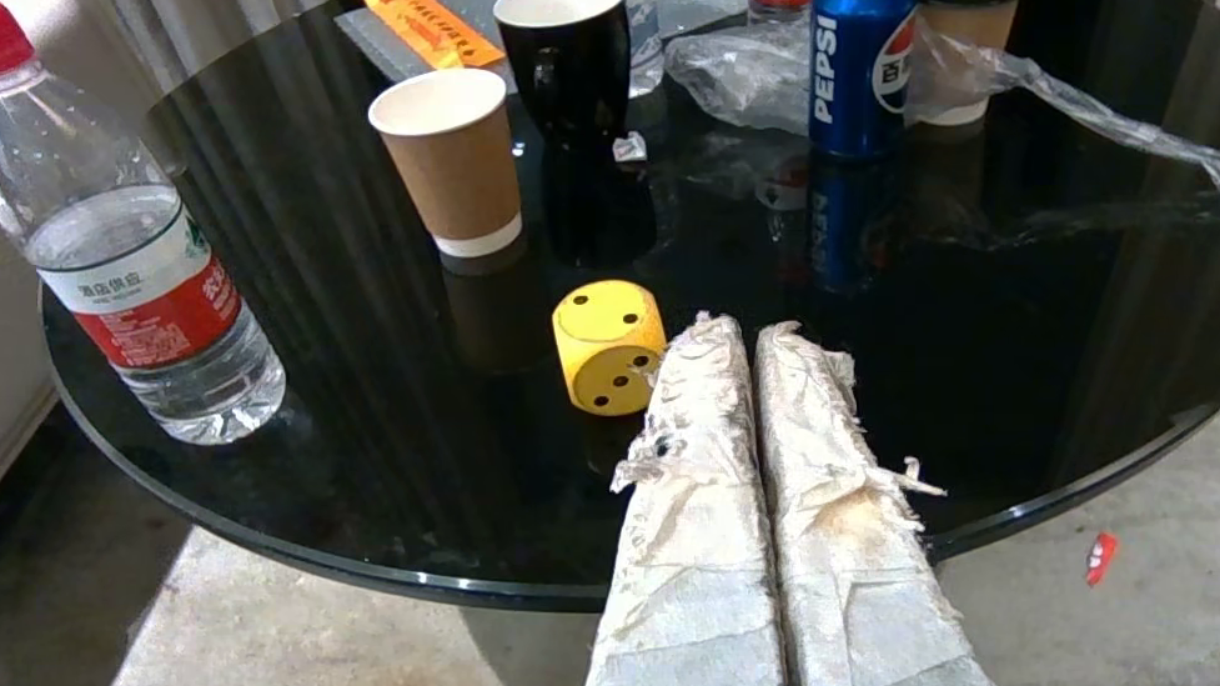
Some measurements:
**Does the yellow die near (610, 345) have a width larger than 2 centimetres? (yes/no)**
Yes.

**Give me the range from the camera to the round black table near (1125, 357). A rough figure will do. Reply in plain English.**
Roughly 40 centimetres.

